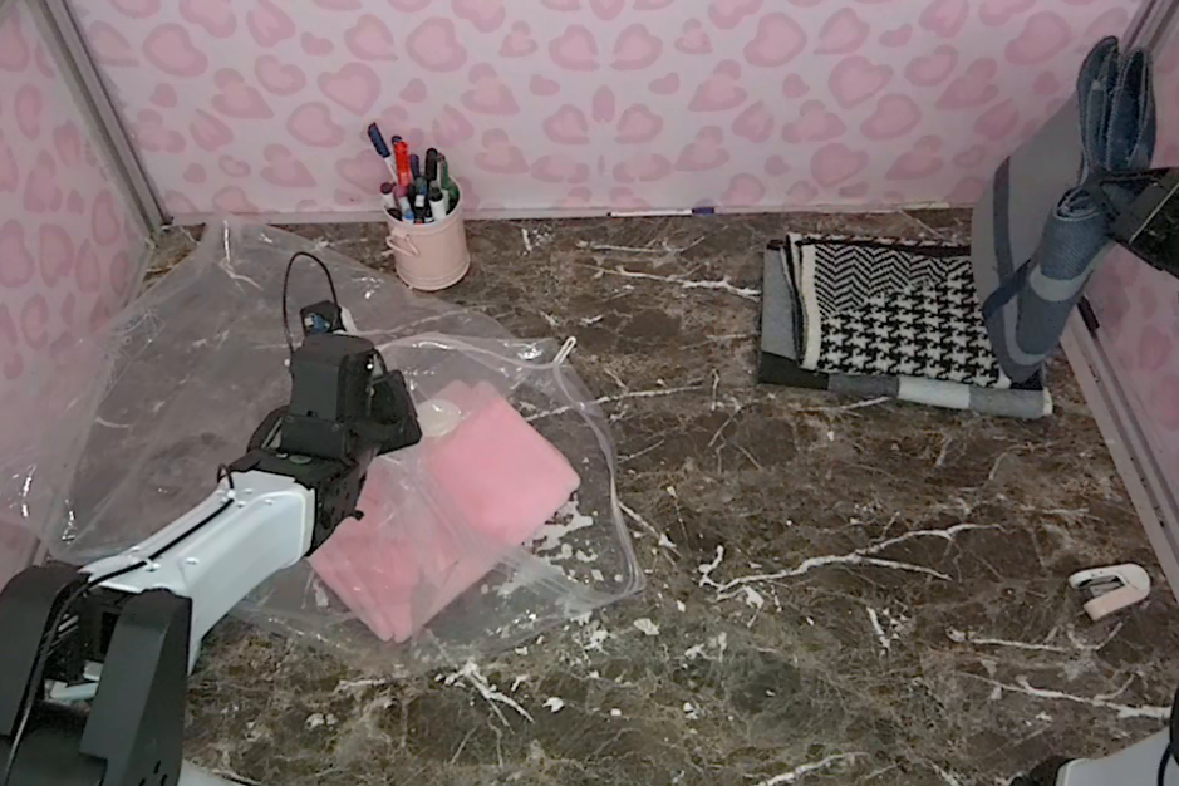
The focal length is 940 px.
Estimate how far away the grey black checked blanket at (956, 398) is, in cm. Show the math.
Endpoints: (859, 393), (1053, 402)
Physical size: about 20.2 cm
Apparent size = sqrt((1053 - 859)^2 + (402 - 393)^2) = 194 px
Depth = focal length * physical size / apparent size = 940 * 20.2 / 194 = 97.9 cm
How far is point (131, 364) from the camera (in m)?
0.979
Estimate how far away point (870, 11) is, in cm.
105.4
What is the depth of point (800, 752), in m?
0.818
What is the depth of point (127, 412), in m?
1.048
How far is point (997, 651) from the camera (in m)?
0.874
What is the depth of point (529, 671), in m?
0.864
